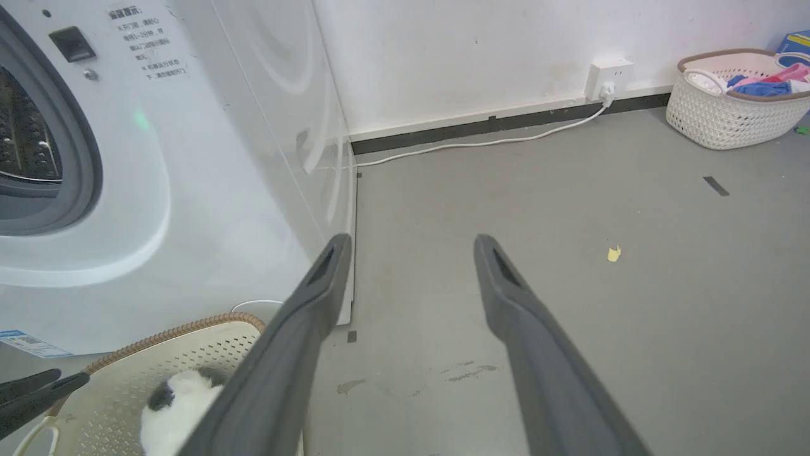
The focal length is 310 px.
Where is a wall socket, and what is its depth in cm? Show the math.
Pixel: (611, 70)
Edges: (587, 81), (632, 77)
Span in the image = √((632 − 587)² + (81 − 77)²) = 45 px
Real span ≈ 11.5 cm
Distance from the camera = focal length × real span ÷ span in the image = 310 × 11.5 ÷ 45 = 79.2 cm
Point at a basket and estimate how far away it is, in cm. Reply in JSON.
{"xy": [726, 119], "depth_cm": 66.0}
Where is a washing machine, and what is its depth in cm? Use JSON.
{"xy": [178, 181], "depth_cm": 28.6}
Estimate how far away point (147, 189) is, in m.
0.313
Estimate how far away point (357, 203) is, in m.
0.782
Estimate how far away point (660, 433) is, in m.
0.389
